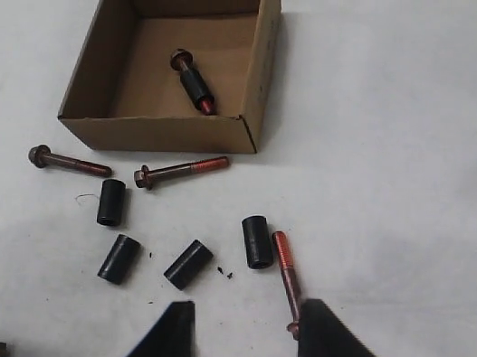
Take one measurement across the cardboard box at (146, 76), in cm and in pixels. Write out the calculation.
True span ≈ 15.7 cm
Opposite edges: (72, 76), (270, 76)
Span in pixels = 270 - 72 = 198 px
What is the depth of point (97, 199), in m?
0.361
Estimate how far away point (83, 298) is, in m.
0.328
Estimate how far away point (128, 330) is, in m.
0.311
